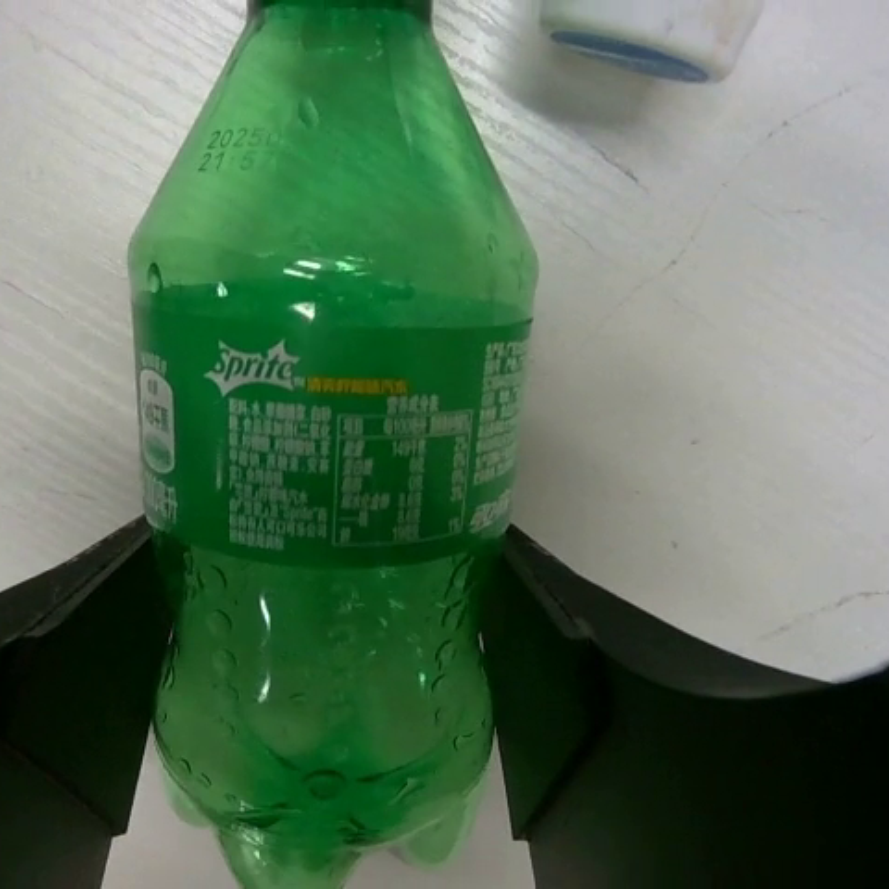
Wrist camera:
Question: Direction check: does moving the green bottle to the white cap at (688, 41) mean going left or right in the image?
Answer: Right

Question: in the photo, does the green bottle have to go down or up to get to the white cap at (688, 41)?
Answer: Up

